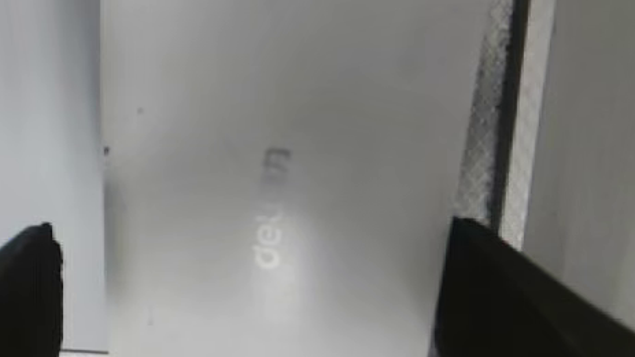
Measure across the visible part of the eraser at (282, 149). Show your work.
Physical size ≈ 5.9 cm
Edge pixels: (103, 149), (462, 149)
Size in pixels = 462 - 103 = 359 px
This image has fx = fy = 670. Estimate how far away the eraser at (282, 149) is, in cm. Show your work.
Distance from the camera = focal length · physical size / size in pixels = 670 · 5.9 / 359 = 11.0 cm
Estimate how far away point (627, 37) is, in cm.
14.0
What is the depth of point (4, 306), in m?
0.094
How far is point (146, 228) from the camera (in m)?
0.115
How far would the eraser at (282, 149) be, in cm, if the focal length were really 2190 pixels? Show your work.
Distance from the camera = focal length · physical size / size in pixels = 2190 · 5.9 / 359 = 36.0 cm
